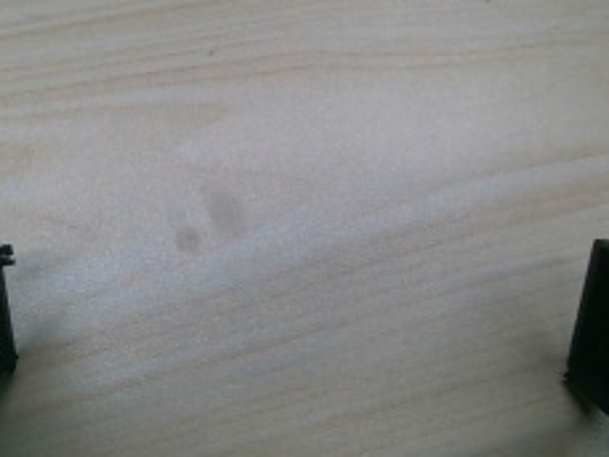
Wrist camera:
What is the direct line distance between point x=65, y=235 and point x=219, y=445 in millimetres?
48

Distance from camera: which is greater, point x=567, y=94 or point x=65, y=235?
point x=567, y=94

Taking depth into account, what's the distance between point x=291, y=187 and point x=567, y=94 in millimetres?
65

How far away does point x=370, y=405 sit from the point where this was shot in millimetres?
96

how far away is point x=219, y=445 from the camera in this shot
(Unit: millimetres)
91

